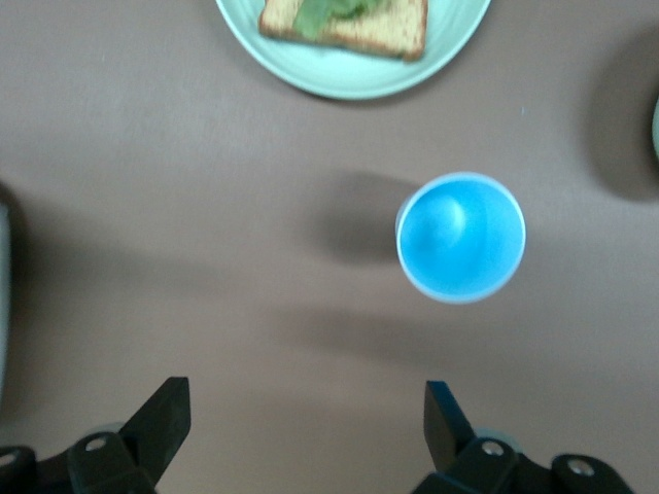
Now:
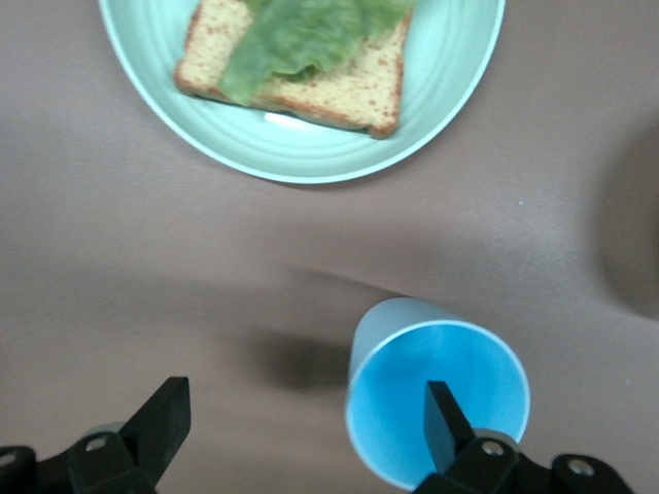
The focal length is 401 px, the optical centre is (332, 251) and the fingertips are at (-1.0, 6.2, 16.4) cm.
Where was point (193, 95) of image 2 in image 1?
[271, 38]
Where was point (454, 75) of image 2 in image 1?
[467, 7]
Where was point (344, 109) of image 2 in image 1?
[384, 40]
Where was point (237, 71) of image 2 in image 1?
[306, 12]
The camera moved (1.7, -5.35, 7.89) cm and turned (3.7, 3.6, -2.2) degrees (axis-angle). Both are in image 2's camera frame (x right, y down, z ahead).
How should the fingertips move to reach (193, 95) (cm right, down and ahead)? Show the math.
Match in image 1: (271, 38)
Lens distortion: small
Without the rotation = (271, 38) rotated by (-3.7, -3.6, 2.2) degrees = (255, 65)
Disparity in x = 255 − 193 = 62 px
Pixels from centre = 255 − 332 = -77 px
Depth = (focal length × move right − pixels from centre × move ahead) ÷ disparity = (401 × 1.7 − (-77) × 7.89) ÷ 62 = (681.7 − (-607.53)) ÷ 62 = 1289.23 ÷ 62 = 20.8 cm
Right of the camera = (x − centre x) × depth ÷ focal length = (193 − 332) × 20.8 ÷ 401 = -7.2 cm
Down from the camera = (y − centre y) × depth ÷ focal length = (95 − 251) × 20.8 ÷ 401 = -8.1 cm
Offset = (right, down, depth) − fingertips = (-7.2, -8.1, 20.8) − (-1.0, 6.2, 16.4) = (-6.2, -14.3, 4.4) cm
Is that point where the fingertips would close? no
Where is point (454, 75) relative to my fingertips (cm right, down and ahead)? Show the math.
Match in image 1: (467, 7)
Lens distortion: small, but there's too little parallax to triangulate reliably
Depth by eye ≈ 21.3 cm
Right of the camera = (x − centre x) × depth ÷ focal length = (454 − 332) × 21.3 ÷ 401 = 6.5 cm
Down from the camera = (y − centre y) × depth ÷ focal length = (75 − 251) × 21.3 ÷ 401 = -9.3 cm
Offset = (right, down, depth) − fingertips = (6.5, -9.3, 21.3) − (-1.0, 6.2, 16.4) = (7.5, -15.5, 4.9) cm
Is that point where the fingertips would close? no
